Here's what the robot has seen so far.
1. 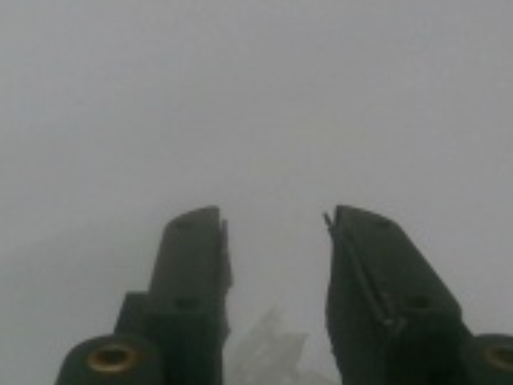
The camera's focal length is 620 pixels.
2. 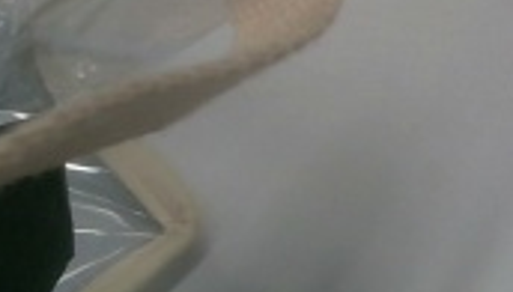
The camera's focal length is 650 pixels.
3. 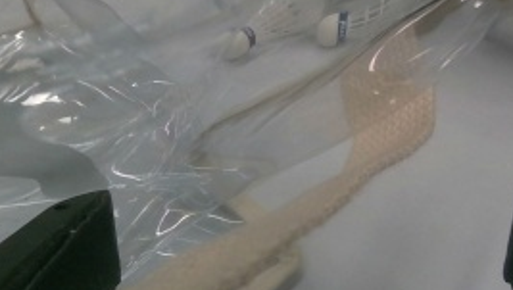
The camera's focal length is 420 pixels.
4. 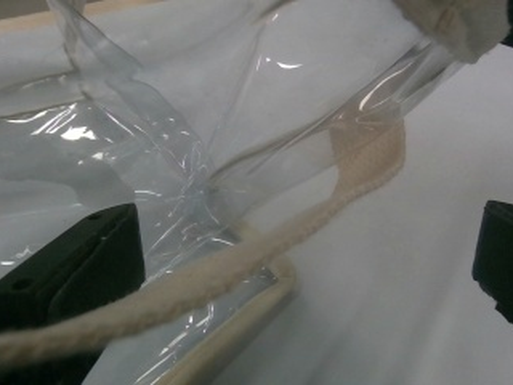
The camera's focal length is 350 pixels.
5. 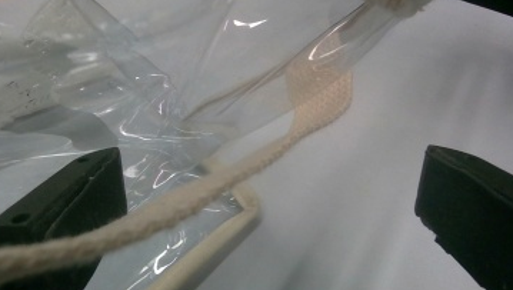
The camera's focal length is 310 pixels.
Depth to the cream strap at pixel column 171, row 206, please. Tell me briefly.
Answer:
About 16.5 centimetres from the camera.
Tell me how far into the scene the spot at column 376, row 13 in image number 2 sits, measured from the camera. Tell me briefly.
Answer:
Close to 23.2 centimetres.
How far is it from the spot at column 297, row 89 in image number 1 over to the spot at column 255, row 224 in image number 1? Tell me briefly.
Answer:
Estimated: 5.8 centimetres.
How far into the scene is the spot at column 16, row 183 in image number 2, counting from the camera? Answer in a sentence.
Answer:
The spot at column 16, row 183 in image number 2 sits about 7.5 centimetres away.
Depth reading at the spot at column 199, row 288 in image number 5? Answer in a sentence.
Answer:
Its depth is about 15.0 centimetres.
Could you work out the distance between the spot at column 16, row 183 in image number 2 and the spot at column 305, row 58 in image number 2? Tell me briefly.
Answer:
About 15.1 centimetres.
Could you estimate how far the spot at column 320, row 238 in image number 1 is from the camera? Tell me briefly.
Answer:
Estimated at 18.1 centimetres.
